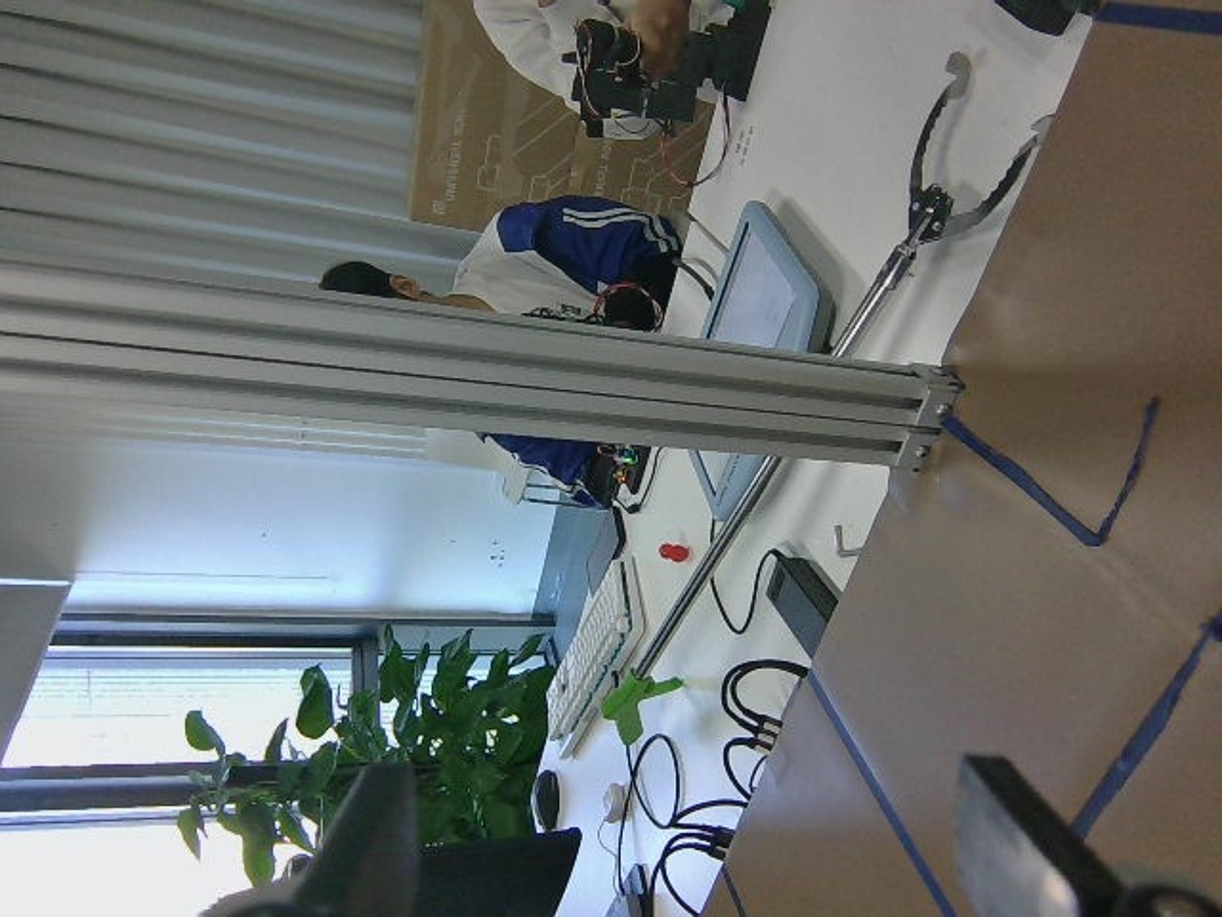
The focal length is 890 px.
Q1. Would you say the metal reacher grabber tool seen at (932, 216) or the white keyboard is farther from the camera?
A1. the white keyboard

